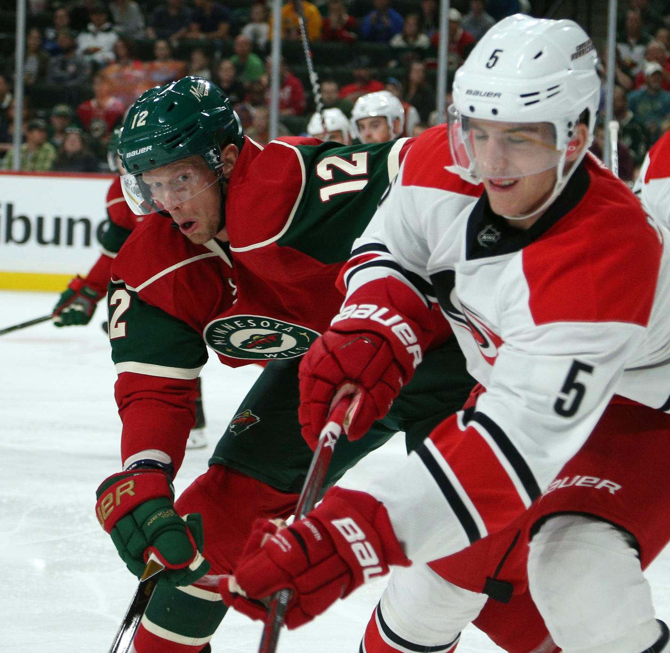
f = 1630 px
1. narrower than 10 centimetres, the white hockey helmet @ 526,90? (Y/N)
N
2. width of the green hockey helmet @ 175,142? In cm, please. Tell me briefly.
Maybe 19 centimetres.
3. Teleop here, how wide is the hockey stick @ 614,147 so I can set the jaws? In cm, please. Tell me briefly.
Somewhere near 3 centimetres.
4. Please give distance of the red hockey glove @ 315,557 from the green hockey helmet @ 175,142. In cm, please. Tell me briefly.
Estimated: 87 centimetres.
